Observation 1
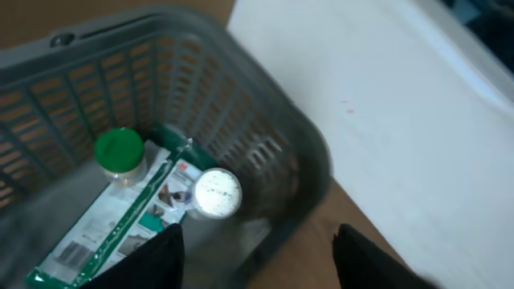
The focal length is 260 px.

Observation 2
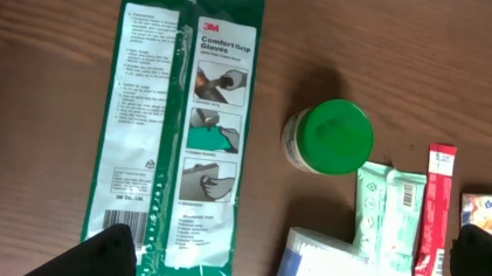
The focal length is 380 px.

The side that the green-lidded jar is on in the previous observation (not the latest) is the left.
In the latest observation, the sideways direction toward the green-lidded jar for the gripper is right.
